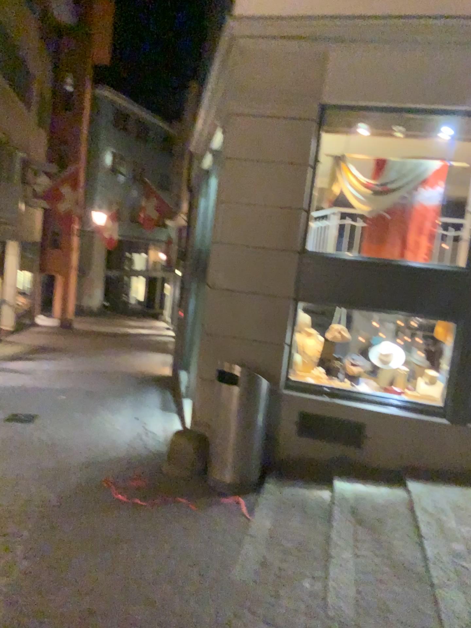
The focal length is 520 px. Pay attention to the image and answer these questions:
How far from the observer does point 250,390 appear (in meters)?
4.76

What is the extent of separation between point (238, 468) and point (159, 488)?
28.4 inches

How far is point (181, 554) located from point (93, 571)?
584 millimetres

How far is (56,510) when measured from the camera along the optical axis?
4117mm

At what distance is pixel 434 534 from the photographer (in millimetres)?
3771

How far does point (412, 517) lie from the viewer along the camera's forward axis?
4109mm

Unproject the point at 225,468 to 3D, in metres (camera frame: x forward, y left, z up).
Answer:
(4.74, 0.08, -1.47)

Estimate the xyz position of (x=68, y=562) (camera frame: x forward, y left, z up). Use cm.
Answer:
(335, 107, -164)

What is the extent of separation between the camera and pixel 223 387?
192 inches

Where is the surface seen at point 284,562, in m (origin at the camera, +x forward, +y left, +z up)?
(3.41, -0.33, -1.67)

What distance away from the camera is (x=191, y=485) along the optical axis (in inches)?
186

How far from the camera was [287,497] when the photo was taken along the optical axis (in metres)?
4.57

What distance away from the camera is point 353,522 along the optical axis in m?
4.03

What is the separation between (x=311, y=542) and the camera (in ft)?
12.2
